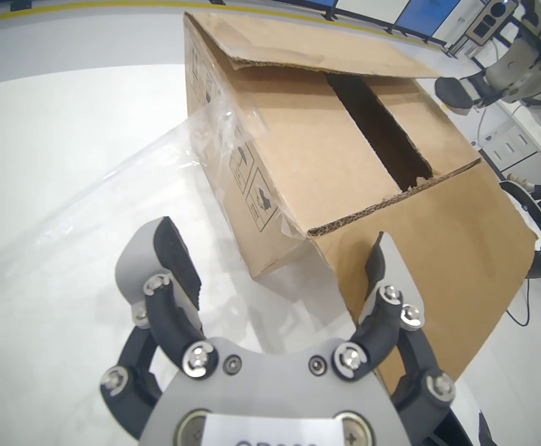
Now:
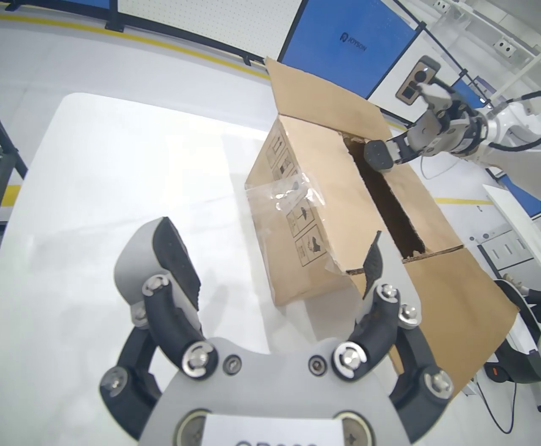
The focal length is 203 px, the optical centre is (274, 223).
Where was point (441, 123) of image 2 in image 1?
moved
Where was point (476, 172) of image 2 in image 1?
[468, 69]
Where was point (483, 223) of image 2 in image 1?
[484, 125]
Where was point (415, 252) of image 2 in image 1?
[419, 179]
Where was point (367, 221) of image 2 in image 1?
[345, 151]
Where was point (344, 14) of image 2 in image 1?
out of view
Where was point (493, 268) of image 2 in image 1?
[495, 170]
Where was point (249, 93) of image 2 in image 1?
hidden
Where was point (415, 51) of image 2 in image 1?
out of view
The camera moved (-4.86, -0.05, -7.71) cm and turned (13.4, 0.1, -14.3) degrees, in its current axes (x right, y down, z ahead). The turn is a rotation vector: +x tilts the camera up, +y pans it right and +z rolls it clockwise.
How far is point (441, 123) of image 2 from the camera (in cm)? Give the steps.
Same point in image 1: it moved, so can't triangulate
Depth by eye ~ 25.5 cm
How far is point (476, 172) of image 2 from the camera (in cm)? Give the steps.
Same point in image 1: (468, 69)
Lens distortion: too large to triangulate
Depth by eye ~ 421.9 cm
